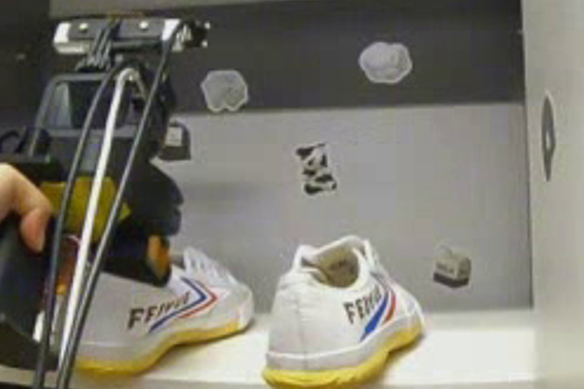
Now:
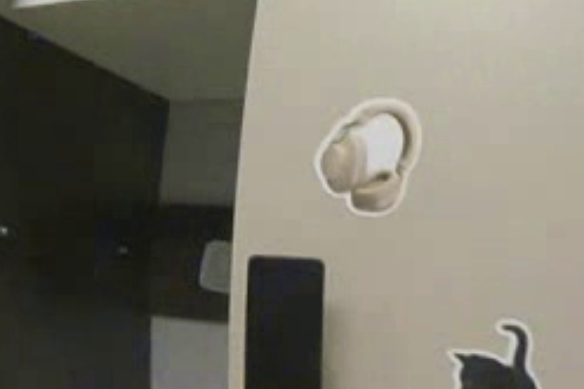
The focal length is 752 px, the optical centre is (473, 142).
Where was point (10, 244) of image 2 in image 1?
out of view
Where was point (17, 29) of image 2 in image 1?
out of view
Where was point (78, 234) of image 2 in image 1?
out of view
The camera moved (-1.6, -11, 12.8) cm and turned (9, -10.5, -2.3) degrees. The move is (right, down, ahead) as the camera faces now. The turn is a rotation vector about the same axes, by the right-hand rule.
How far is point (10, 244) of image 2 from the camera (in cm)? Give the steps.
In image 1: out of view, so can't triangulate
Depth ~ 47.3 cm
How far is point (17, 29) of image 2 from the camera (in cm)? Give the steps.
In image 1: out of view, so can't triangulate
Depth ~ 47.5 cm
